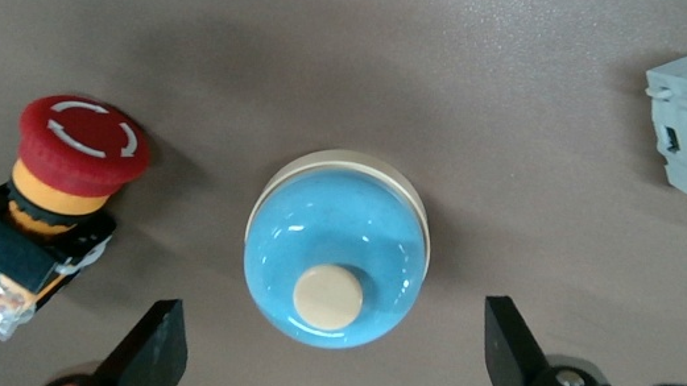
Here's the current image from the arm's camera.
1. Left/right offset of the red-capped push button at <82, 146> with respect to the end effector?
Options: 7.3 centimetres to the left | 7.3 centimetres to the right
7.3 centimetres to the left
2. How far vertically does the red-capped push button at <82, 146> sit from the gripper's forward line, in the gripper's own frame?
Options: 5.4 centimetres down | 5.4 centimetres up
5.4 centimetres up
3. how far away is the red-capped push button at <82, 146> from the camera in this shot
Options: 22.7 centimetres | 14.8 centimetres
14.8 centimetres
